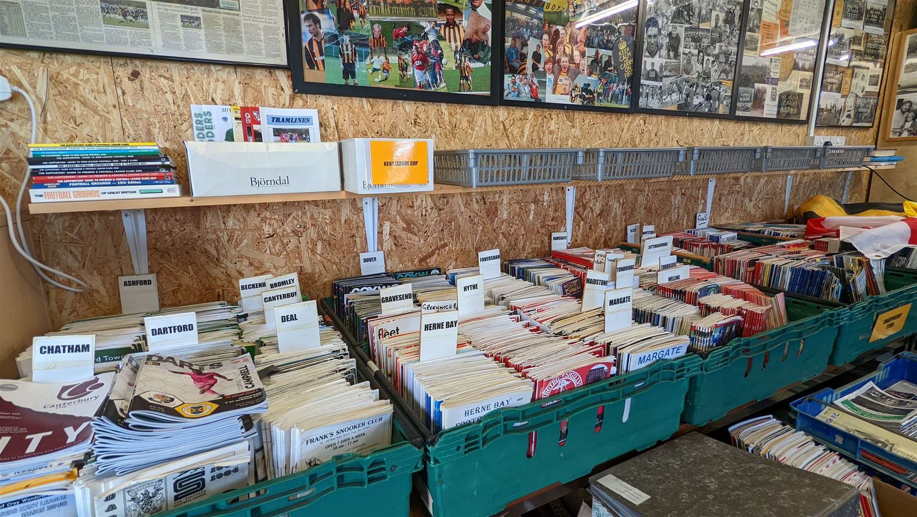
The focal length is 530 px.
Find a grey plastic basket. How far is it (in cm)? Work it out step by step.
Location: (504, 165)
Opposite edges: (435, 167), (576, 163)
Size in pixels = √((576 - 435)² + (167 - 163)²) = 141 px
Real size ≈ 36.8 cm
Depth = focal length · real size / size in pixels = 530 · 36.8 / 141 = 138.3 cm
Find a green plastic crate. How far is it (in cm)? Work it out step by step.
Location: (764, 363)
Opposite edges: (681, 416), (845, 309)
Size in pixels = √((845 - 681)² + (416 - 309)²) = 196 px
Real size ≈ 49.3 cm
Depth = focal length · real size / size in pixels = 530 · 49.3 / 196 = 133.3 cm
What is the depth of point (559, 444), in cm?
103.4
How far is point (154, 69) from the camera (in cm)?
123.8
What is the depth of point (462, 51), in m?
1.56
